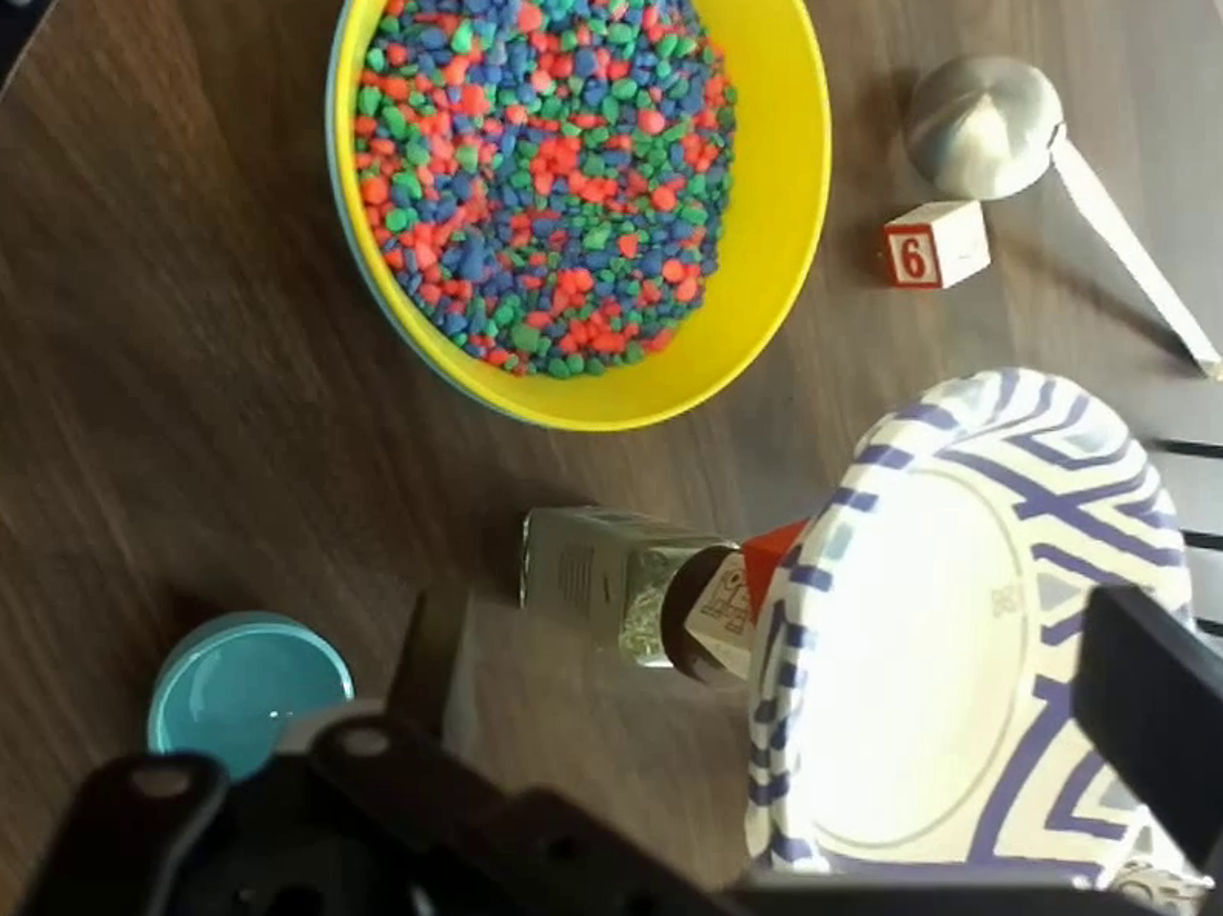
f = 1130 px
Prompt: Report the point-to-point distance between the metal ladle at (985,128) and the number block at (938,245). Measure in cm.
Response: 4.8 cm

Prompt: Compute the depth of the yellow bowl at (780,151) in camera coordinates. Measure in cm.
Response: 37.7 cm

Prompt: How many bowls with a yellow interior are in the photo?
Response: There is one bowl with a yellow interior.

Prompt: I need the width of the number block at (938,245). Measure in cm.
Response: 4.2 cm

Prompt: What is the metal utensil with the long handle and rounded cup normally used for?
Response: It is normally used for scooping or ladling food or liquid.

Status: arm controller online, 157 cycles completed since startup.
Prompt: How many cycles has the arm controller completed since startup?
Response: It has completed 157 cycles since startup.

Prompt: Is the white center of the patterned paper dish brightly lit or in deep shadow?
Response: It is brightly lit, looking almost washed out.

